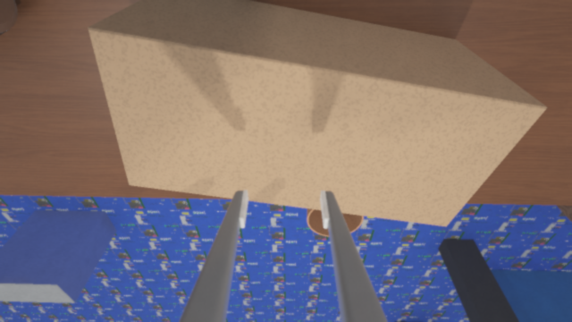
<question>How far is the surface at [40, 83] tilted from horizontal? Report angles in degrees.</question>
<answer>Approximately 0°.</answer>
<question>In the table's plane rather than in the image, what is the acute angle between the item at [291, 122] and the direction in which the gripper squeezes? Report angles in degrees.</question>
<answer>Approximately 9°.</answer>
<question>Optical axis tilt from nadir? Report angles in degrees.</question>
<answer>Approximately 40°.</answer>
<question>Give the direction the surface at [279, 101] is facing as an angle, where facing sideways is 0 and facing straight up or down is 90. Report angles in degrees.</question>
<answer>Approximately 90°.</answer>
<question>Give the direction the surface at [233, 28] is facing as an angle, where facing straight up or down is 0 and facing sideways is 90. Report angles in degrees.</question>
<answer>Approximately 90°.</answer>
